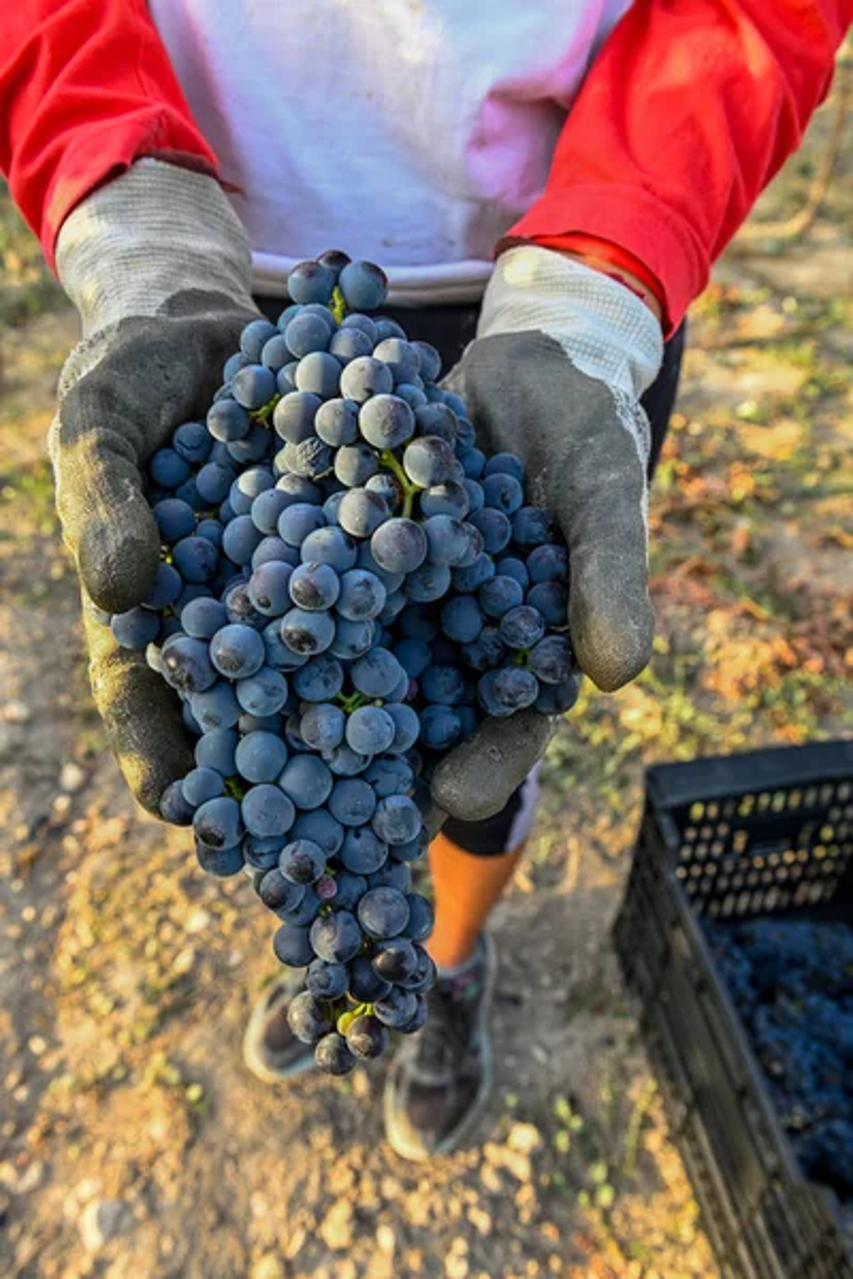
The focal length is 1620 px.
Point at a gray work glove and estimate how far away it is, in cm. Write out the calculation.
Position in the image: (133, 410)
Edge pixels: (139, 800), (158, 160)
Span in pixels = √((158 − 139)² + (800 − 160)²) = 640 px
Real span ≈ 20.0 cm
Depth = focal length × real span ÷ span in pixels = 1620 × 20.0 ÷ 640 = 50.6 cm
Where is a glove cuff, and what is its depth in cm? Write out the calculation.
Position in the image: (152, 244)
Edge pixels: (58, 267), (242, 224)
Span in pixels = √((242 − 58)² + (267 − 224)²) = 189 px
Real span ≈ 6.3 cm
Depth = focal length × real span ÷ span in pixels = 1620 × 6.3 ÷ 189 = 54.0 cm
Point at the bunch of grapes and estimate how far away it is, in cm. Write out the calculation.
Position in the image: (344, 632)
Edge pixels: (338, 1073), (344, 254)
Span in pixels = √((344 − 338)² + (1073 − 254)²) = 819 px
Real span ≈ 23.1 cm
Depth = focal length × real span ÷ span in pixels = 1620 × 23.1 ÷ 819 = 45.7 cm
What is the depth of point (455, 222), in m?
0.578
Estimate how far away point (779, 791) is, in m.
0.714
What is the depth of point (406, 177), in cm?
56.8
